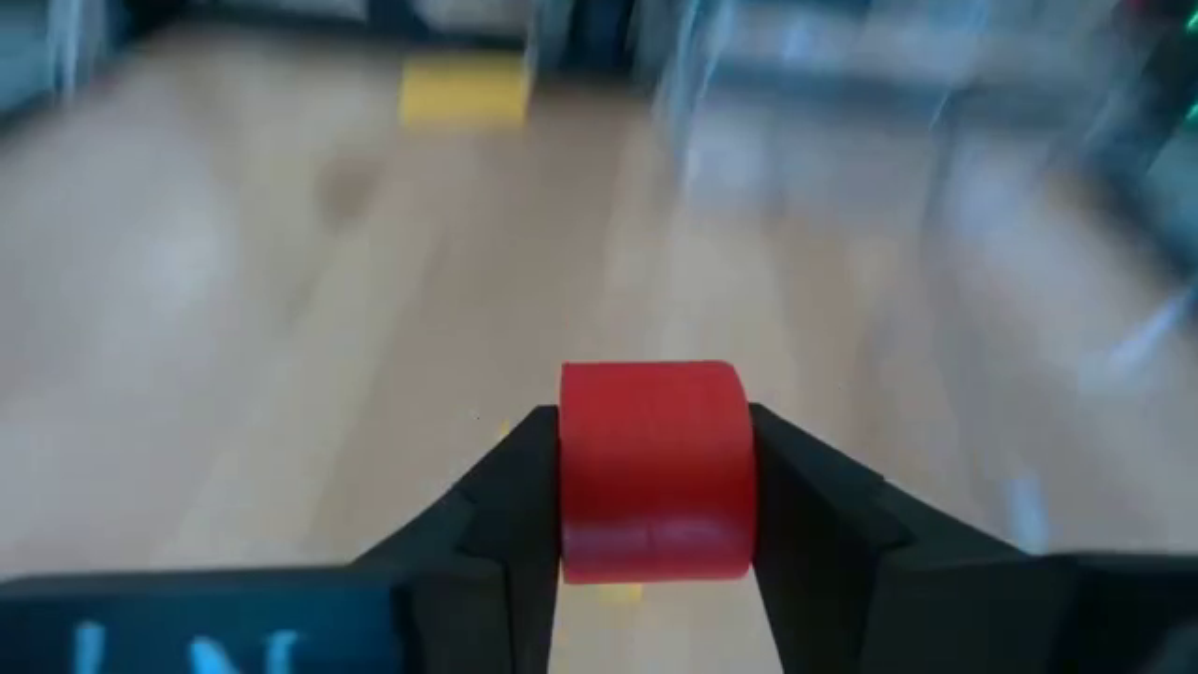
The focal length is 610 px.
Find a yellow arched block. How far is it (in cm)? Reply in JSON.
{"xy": [463, 90], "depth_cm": 44.4}
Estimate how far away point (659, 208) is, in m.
0.365
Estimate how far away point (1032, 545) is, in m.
0.233
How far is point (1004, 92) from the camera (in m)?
0.410
